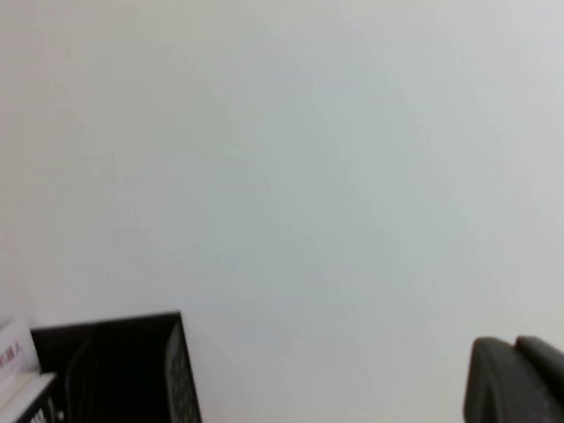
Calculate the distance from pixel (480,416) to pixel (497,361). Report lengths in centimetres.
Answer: 1.2 centimeters
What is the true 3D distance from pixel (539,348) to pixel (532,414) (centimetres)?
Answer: 2.5 centimeters
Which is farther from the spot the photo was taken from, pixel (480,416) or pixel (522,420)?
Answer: pixel (480,416)
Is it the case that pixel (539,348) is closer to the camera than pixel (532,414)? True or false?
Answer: false
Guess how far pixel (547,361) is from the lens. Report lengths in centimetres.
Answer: 9.9 centimeters
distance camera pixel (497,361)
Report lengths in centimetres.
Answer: 9.9 centimeters
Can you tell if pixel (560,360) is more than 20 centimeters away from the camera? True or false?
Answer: false
